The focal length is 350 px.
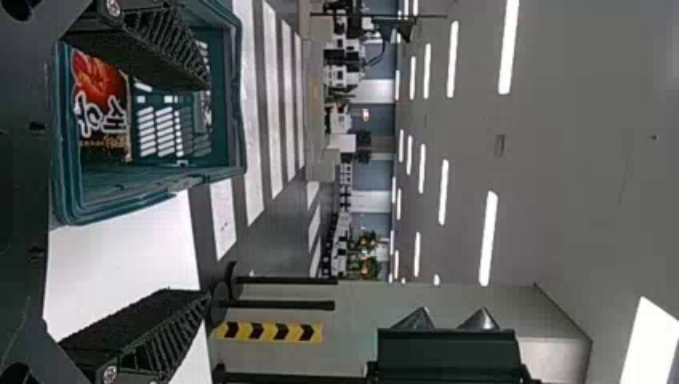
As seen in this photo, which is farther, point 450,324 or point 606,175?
point 450,324

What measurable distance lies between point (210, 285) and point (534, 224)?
2.850 meters

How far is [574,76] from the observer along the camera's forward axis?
2657 mm

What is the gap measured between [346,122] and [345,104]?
500 mm

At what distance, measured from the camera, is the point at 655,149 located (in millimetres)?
1904

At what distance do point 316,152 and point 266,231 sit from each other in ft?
10.680

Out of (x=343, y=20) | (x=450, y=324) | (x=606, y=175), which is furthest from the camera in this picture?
(x=343, y=20)

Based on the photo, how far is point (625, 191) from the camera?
6.943 ft

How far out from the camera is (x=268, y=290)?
3159 mm

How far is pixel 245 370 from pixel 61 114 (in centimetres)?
289.2

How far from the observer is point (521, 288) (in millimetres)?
3107

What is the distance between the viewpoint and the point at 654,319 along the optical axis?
6.221ft

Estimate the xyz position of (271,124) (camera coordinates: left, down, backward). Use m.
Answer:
(0.813, -0.793, -4.143)

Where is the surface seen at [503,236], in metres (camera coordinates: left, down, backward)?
(-1.842, 0.514, -3.889)

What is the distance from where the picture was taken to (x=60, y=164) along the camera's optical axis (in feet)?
0.596

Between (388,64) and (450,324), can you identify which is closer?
(450,324)

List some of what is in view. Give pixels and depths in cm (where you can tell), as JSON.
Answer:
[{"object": "snack bag", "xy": [100, 109], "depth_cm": 38.0}, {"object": "green crate", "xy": [117, 184]}]

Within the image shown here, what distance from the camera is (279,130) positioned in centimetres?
451.2
